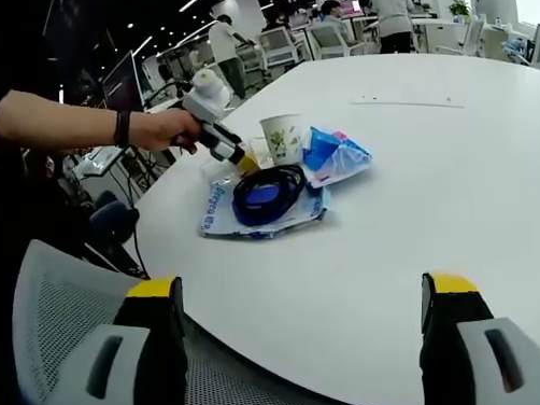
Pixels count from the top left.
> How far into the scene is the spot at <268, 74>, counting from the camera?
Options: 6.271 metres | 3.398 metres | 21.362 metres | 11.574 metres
3.398 metres
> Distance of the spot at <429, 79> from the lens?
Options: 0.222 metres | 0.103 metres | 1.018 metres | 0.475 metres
0.475 metres
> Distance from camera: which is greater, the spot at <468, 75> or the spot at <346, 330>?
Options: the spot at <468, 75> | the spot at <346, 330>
the spot at <468, 75>
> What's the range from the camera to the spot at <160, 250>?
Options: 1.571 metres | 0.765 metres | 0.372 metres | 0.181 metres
0.372 metres
